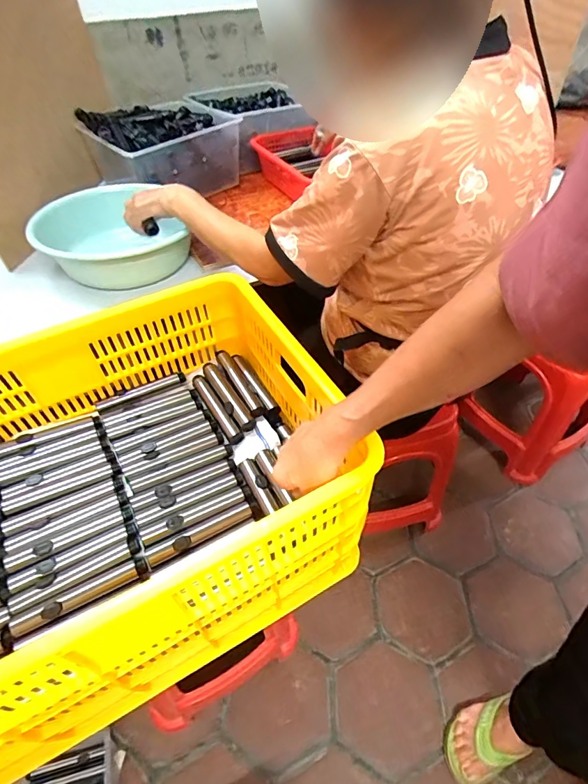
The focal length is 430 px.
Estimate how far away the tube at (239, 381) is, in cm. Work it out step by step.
Opposite edges: (220, 352), (261, 415)
Real size: about 12.9 cm
Apparent size = sqrt((261 - 220)^2 + (415 - 352)^2) = 75 px
Distance = focal length * real size / apparent size = 430 * 12.9 / 75 = 74.0 cm
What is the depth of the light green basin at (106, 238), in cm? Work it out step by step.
Opposite edges: (26, 237), (190, 237)
Real size: about 32.0 cm
Apparent size = 190 - 26 = 164 px
Distance = focal length * real size / apparent size = 430 * 32.0 / 164 = 83.9 cm
